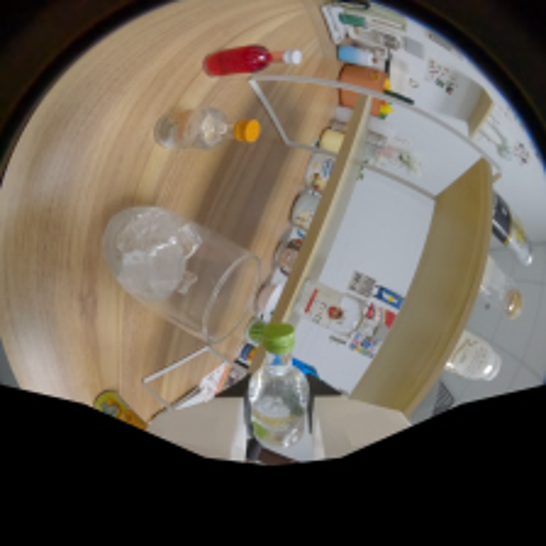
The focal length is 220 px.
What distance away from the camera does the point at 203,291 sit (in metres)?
0.10

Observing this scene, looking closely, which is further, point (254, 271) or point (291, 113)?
point (291, 113)

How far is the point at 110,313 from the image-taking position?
177 millimetres

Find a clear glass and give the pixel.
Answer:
(184, 274)

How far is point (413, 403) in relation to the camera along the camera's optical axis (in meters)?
0.15

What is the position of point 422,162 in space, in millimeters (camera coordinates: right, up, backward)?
(1074, 808, -1068)

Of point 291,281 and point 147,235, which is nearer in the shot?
point 147,235

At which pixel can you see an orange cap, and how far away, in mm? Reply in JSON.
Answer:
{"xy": [247, 130], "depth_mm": 121}

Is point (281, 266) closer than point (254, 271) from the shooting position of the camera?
No

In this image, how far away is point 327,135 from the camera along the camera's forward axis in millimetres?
522

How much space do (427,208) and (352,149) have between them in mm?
2135

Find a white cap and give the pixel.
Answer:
(293,57)

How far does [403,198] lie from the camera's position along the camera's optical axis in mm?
1697

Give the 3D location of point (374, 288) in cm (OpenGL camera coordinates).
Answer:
(94.1, -13.4, -183.0)

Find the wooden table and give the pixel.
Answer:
(110, 135)

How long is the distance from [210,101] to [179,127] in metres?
0.09

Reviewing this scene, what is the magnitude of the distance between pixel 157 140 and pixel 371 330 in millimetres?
272

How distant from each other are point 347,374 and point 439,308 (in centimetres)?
207.8

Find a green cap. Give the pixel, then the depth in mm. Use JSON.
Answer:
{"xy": [279, 340], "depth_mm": 100}

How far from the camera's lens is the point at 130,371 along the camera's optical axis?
22.8 centimetres

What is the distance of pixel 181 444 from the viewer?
0.169 ft

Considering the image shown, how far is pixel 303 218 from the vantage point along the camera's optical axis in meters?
0.57
